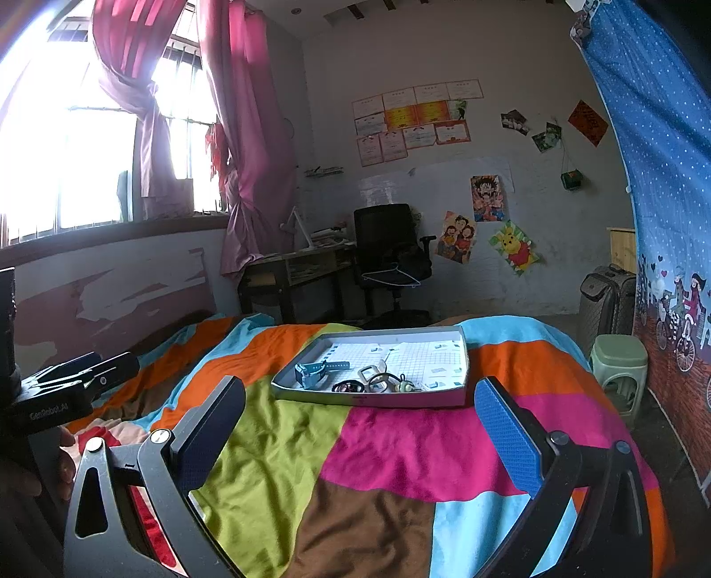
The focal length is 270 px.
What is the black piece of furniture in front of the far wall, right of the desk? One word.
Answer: Chair
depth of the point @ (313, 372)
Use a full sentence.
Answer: From the viewpoint of this photo, the point @ (313, 372) is 54.1cm away.
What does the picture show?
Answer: A gripper's view of a bedroom, with a shallow tray of small items on a bed with a colourful patchwork cover, and a desk, chair and decorated wall behind.
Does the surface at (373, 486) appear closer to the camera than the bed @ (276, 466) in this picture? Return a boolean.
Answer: true
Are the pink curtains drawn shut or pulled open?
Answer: Pulled open
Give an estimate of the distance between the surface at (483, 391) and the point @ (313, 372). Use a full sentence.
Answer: The vector from the surface at (483, 391) to the point @ (313, 372) has a length of 48.0cm.
